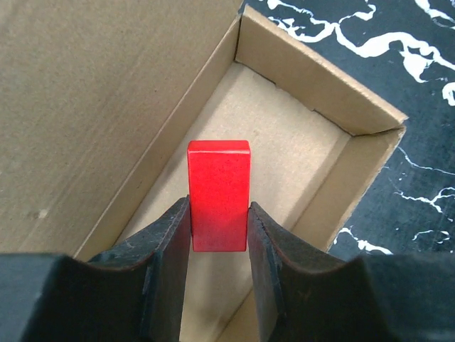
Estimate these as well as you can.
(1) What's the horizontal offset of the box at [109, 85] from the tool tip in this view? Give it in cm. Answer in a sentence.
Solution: The off-center distance of the box at [109, 85] from the gripper centerline is 3.4 centimetres to the left.
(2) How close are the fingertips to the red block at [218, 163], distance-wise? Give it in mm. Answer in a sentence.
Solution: The gap from the gripper tips to the red block at [218, 163] is around 34 millimetres.
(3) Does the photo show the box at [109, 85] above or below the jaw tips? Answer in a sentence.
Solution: In the photo, the box at [109, 85] is above the jaw tips.
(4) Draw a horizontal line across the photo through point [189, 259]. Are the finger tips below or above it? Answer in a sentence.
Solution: In the photo, the finger tips are above point [189, 259].
